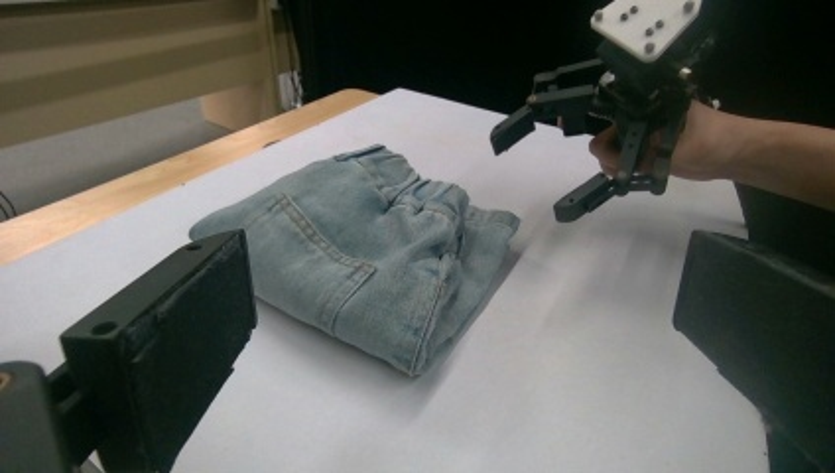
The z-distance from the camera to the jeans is 28.4 centimeters.
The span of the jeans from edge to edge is 17.6 centimeters.
